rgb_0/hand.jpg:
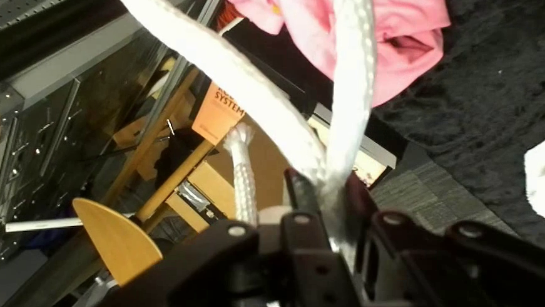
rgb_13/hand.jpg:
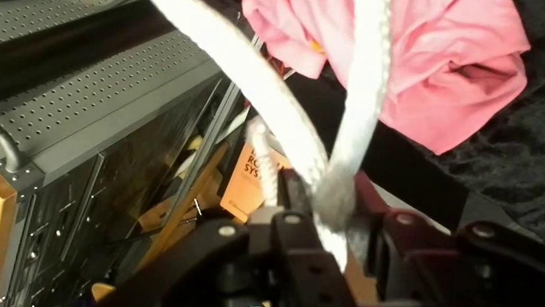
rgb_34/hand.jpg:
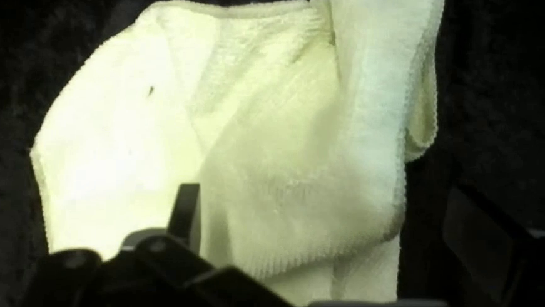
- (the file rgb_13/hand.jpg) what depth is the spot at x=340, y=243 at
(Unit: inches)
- 6.1 in, roughly.
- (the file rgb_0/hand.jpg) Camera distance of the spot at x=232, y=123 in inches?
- I'd say 43.9 in.
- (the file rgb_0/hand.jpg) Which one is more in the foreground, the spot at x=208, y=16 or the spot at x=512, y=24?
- That's the spot at x=512, y=24.
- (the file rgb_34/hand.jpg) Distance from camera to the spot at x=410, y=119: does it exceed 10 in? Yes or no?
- no
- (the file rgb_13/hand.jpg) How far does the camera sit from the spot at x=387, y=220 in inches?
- Somewhere near 5.2 in.
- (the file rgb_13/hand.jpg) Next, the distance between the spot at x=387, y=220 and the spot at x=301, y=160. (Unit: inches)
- My estimate is 1.4 in.
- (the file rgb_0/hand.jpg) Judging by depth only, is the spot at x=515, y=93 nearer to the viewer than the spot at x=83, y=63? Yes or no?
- yes
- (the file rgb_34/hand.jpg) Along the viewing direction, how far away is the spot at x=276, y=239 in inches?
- 6.9 in from the camera.
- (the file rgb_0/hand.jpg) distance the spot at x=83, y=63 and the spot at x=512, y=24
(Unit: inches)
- Close to 36.7 in.
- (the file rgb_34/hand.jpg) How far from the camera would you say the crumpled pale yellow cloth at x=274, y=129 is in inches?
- I'd say 7.3 in.
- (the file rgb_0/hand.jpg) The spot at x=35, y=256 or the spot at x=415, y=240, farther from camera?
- The spot at x=35, y=256, by depth.
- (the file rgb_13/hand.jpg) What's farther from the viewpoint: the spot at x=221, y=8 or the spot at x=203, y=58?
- I think the spot at x=203, y=58.
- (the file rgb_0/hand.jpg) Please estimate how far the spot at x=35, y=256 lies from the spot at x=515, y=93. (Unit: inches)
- 101.7 in or so.
